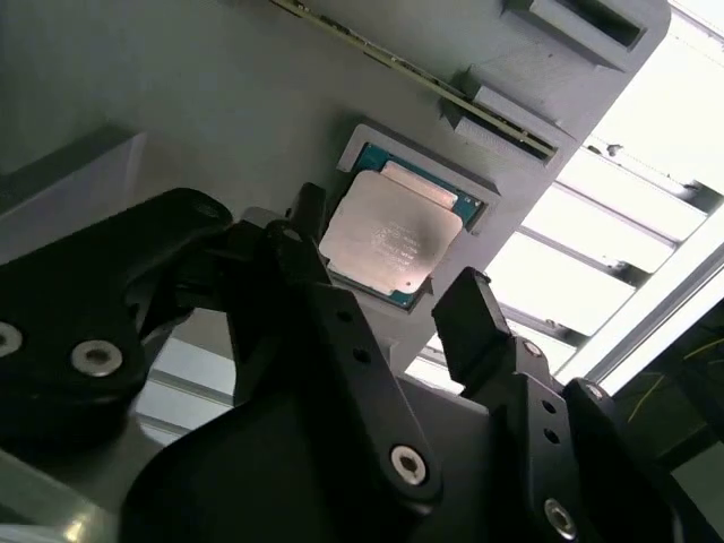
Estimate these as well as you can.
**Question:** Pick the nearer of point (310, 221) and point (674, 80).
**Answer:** point (310, 221)

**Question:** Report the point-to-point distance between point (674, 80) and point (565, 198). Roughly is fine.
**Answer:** 5 centimetres

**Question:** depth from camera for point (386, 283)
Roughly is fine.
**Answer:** 18 centimetres

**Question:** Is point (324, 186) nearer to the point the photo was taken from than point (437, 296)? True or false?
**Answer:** true

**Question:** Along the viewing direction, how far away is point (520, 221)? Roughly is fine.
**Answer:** 17 centimetres

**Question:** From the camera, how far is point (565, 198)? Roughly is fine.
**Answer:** 18 centimetres

